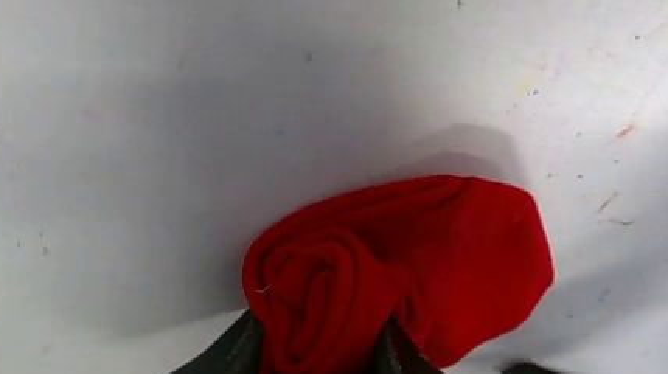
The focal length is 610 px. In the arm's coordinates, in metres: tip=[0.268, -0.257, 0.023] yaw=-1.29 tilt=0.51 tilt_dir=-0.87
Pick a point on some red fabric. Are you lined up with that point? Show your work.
Red fabric: at (445, 255)
Spot straight below the gripper: (323, 322)
Gap right in the image ≈ 0.035 m
Gap up in the image ≈ 0.007 m
Image right, in the arm's axes = (cos(yaw), sin(yaw)) = (cos(-1.29), sin(-1.29)) = (0.277, -0.961)
Image up, in the arm's axes = (-sin(yaw), cos(yaw)) = (0.961, 0.277)
Move = gap right * image right + gap up * image up = 0.035 * (0.277, -0.961) + 0.007 * (0.961, 0.277) = (0.016, -0.032) m
New position = tip + move = (0.268, -0.257) + (0.016, -0.032) = (0.284, -0.289) m
Length of the move = sqrt(0.016^2 + (-0.032)^2) = 0.036 m
Lined up (within 0.02 m)? 0.036 >= 0.02, so no
